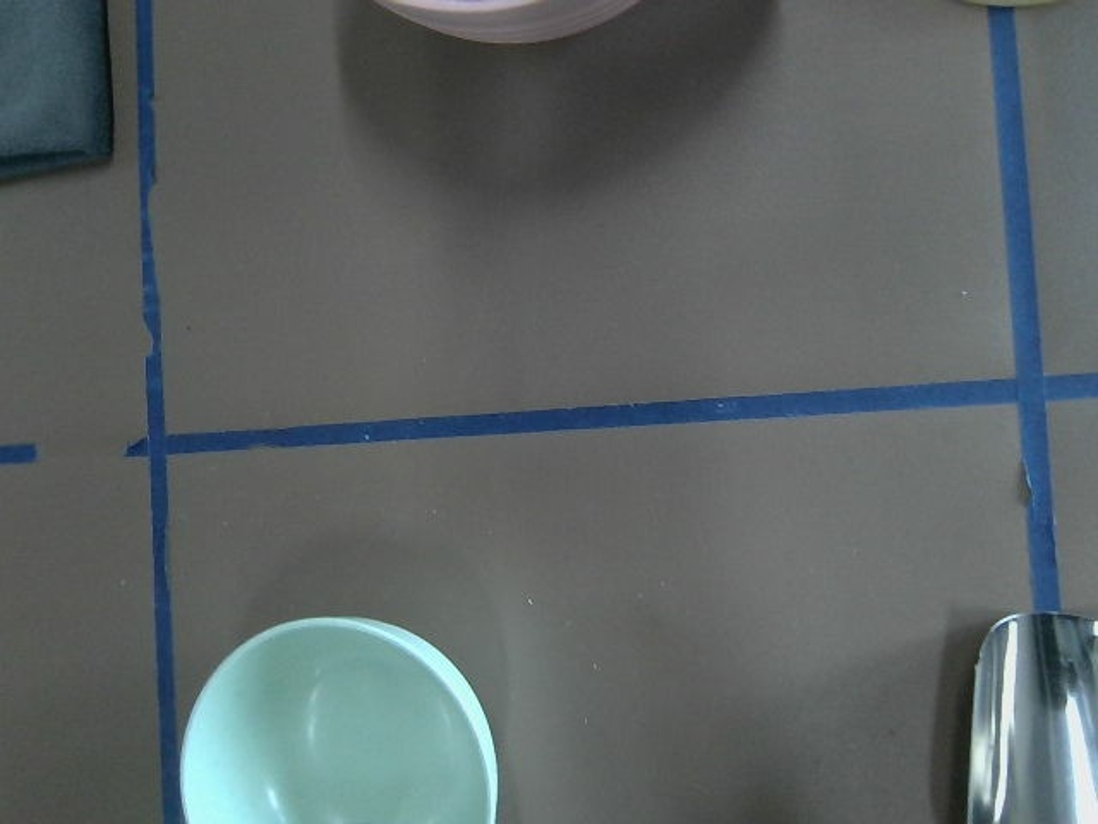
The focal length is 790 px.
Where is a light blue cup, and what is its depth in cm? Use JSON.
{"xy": [337, 720], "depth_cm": 36.4}
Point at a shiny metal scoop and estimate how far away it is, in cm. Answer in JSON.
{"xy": [1035, 702], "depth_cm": 30.4}
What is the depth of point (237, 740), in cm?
34.8
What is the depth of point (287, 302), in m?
0.385
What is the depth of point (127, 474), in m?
0.401
